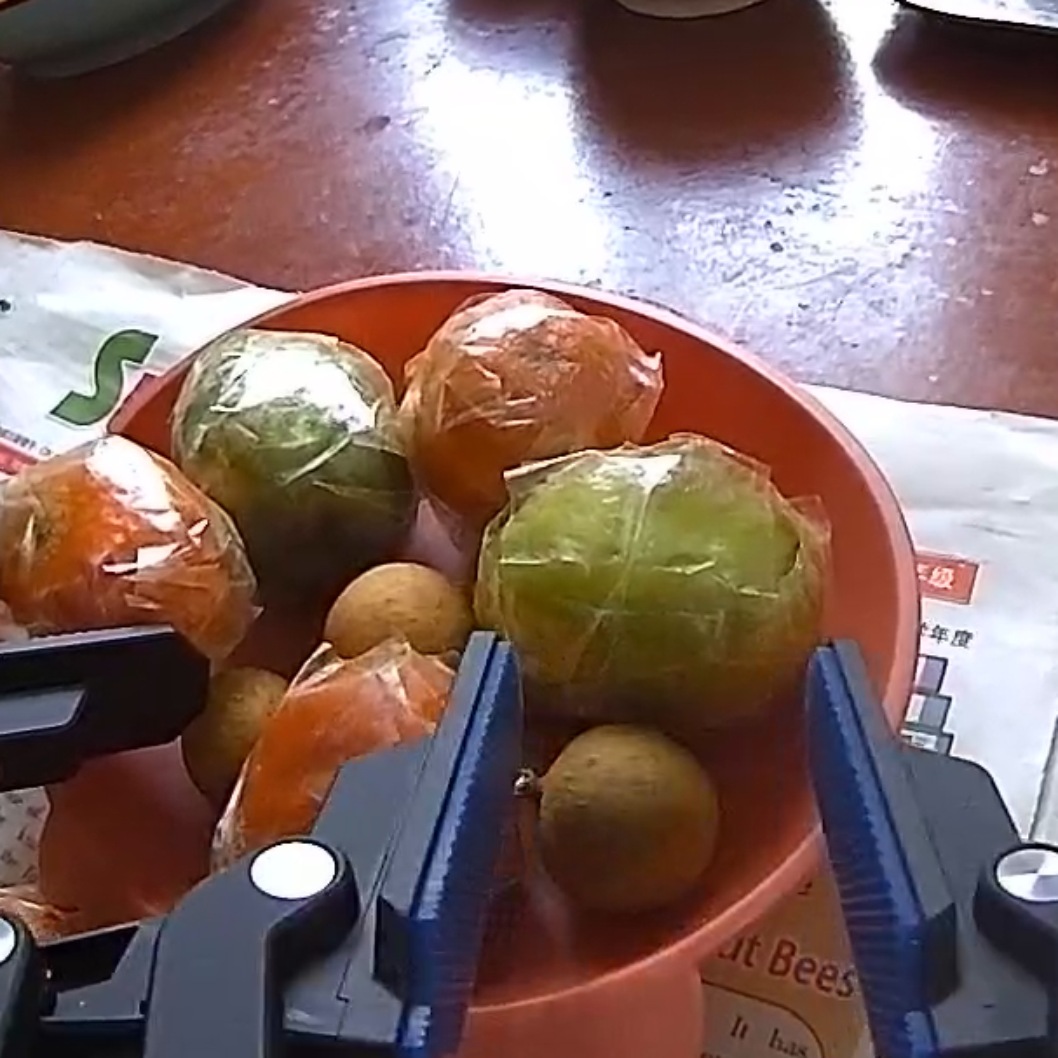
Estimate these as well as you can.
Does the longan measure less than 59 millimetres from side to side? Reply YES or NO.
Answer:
YES
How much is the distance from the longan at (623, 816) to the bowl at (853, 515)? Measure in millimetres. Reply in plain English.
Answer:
Between the longan and the bowl, the distance is 59 millimetres.
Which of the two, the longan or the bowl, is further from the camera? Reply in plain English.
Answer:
Of the longan and the bowl, the one sitting further away is the bowl.
